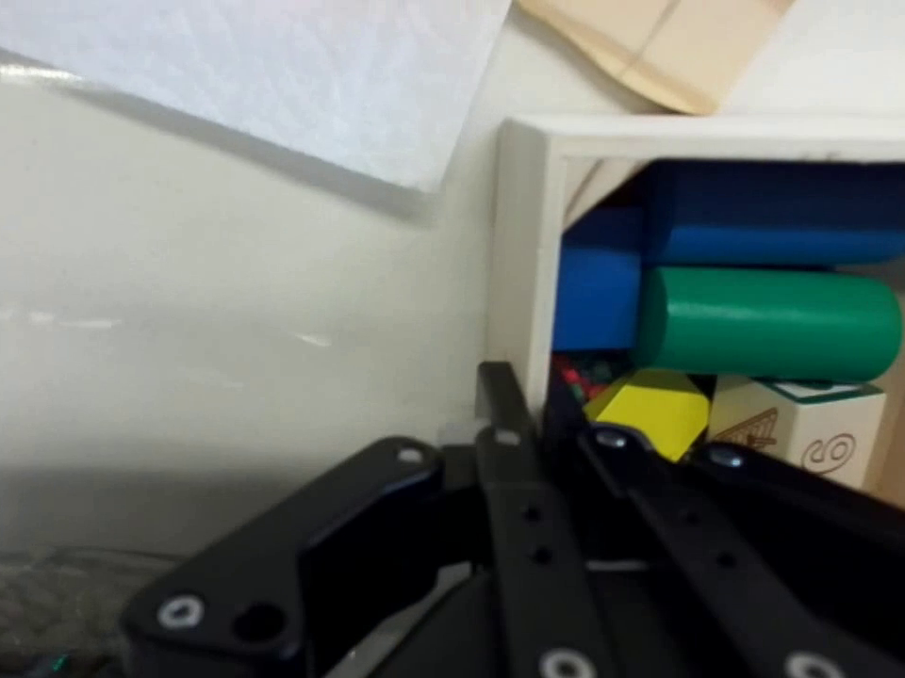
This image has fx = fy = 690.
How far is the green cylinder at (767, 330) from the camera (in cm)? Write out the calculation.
Actual size: about 2.5 cm
Opposite edges: (766, 376), (770, 271)
Apparent size = sqrt((770 - 766)^2 + (376 - 271)^2) = 105 px
Depth = focal length * actual size / apparent size = 690 * 2.5 / 105 = 16.4 cm
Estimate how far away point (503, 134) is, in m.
0.178
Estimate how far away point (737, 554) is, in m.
0.090
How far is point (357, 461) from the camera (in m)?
0.119
